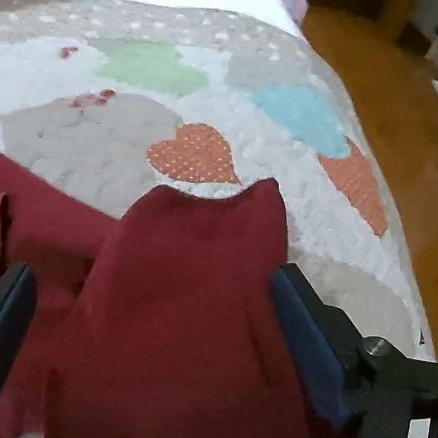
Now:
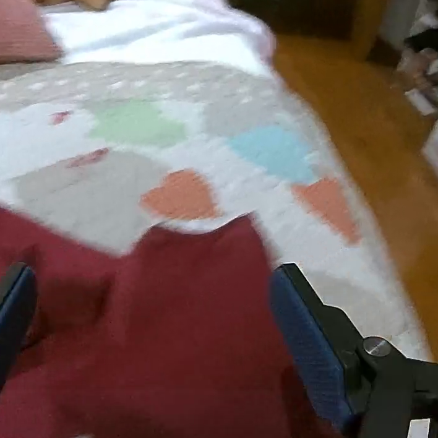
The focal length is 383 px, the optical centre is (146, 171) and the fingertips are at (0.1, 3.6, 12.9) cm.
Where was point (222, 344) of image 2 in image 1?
[228, 334]
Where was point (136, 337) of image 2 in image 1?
[126, 316]
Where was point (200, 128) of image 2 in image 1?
[222, 79]
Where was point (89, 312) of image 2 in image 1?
[73, 279]
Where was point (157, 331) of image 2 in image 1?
[152, 310]
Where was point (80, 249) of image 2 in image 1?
[69, 203]
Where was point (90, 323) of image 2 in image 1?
[76, 293]
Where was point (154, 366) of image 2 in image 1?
[144, 353]
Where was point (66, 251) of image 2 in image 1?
[53, 204]
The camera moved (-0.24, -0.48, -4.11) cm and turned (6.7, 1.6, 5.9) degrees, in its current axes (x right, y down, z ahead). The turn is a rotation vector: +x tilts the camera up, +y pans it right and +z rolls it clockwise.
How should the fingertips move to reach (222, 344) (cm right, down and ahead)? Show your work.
Match in image 1: (228, 334)
Lens distortion: too large to triangulate
Estimated depth ≈ 18.2 cm
Right of the camera ≈ 3.9 cm
Down from the camera ≈ 9.0 cm
Offset = (right, down, depth) - fingertips = (3.9, 9.0, 18.2) - (0.1, 3.6, 12.9) = (3.8, 5.4, 5.3) cm
Between the fingers? no
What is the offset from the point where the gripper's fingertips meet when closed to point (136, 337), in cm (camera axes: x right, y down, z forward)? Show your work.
Match in image 1: (126, 316)
Lens distortion: too large to triangulate
Estimated depth ≈ 19.3 cm
Right of the camera ≈ -0.6 cm
Down from the camera ≈ 9.0 cm
Offset = (right, down, depth) - fingertips = (-0.6, 9.0, 19.3) - (0.1, 3.6, 12.9) = (-0.7, 5.4, 6.4) cm
Between the fingers? no
